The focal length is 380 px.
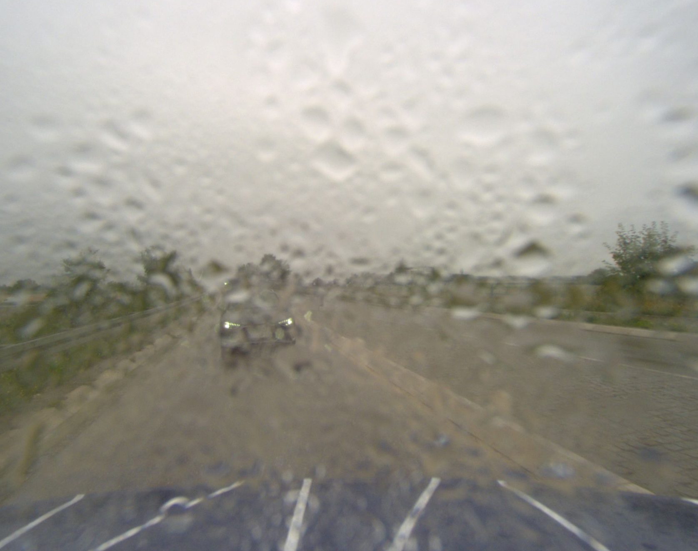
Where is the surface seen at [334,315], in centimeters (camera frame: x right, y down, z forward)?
(-76, 173, 1626)

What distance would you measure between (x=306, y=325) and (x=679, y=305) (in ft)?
47.4

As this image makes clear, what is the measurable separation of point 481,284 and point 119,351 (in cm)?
1957

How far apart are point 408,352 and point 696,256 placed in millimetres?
15742

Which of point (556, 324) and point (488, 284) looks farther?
point (488, 284)

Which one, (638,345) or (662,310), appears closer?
(638,345)

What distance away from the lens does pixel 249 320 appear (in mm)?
8089

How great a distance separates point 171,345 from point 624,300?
17.1 m

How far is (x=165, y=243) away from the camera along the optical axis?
33.6 m

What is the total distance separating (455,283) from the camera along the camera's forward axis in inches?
992

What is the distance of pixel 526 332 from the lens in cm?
1498

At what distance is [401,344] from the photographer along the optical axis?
8.88m

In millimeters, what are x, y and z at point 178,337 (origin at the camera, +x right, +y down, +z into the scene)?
(-5635, 2021, 11744)

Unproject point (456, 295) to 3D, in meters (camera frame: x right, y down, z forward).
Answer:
(7.06, 1.38, 26.62)

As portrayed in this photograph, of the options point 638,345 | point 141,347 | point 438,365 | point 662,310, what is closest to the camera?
point 438,365

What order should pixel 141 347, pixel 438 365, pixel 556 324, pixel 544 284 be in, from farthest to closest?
pixel 544 284
pixel 556 324
pixel 141 347
pixel 438 365

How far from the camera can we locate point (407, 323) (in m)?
14.7

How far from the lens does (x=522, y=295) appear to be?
2030 centimetres

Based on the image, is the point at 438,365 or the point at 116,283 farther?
the point at 116,283

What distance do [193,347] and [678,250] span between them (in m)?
19.5

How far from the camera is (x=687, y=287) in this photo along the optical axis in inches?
649

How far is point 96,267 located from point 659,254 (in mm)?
26357

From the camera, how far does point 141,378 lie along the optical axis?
668 cm
